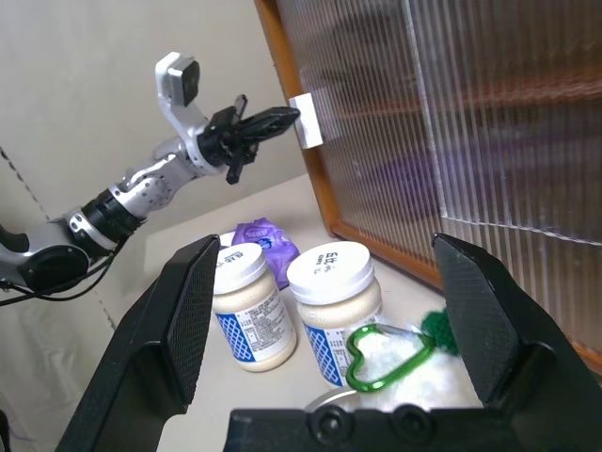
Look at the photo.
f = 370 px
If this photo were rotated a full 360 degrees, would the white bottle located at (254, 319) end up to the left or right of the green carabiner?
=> left
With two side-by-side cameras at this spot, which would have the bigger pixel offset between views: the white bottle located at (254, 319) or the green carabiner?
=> the green carabiner
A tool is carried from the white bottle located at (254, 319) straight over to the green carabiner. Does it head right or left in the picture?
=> right
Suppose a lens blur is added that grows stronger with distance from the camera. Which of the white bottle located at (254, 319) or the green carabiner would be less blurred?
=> the green carabiner
